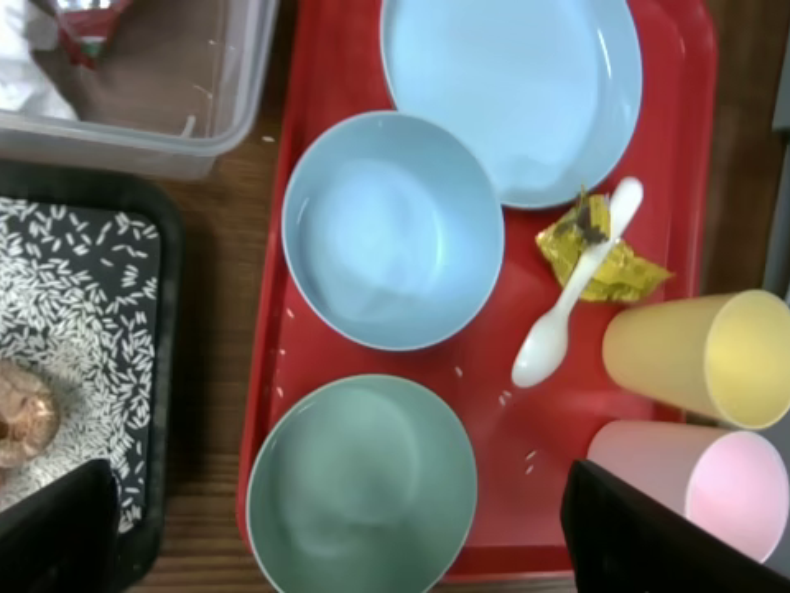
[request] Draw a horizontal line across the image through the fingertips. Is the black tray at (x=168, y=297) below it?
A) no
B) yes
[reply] A
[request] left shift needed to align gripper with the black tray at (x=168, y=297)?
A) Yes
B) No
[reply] A
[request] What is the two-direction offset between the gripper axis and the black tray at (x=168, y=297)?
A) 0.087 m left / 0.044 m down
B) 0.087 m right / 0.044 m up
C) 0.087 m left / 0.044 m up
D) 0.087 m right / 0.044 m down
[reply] A
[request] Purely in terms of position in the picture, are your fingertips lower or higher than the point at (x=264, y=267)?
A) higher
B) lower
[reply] B
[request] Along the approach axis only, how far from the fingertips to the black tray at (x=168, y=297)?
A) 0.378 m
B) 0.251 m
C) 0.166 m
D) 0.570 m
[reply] C
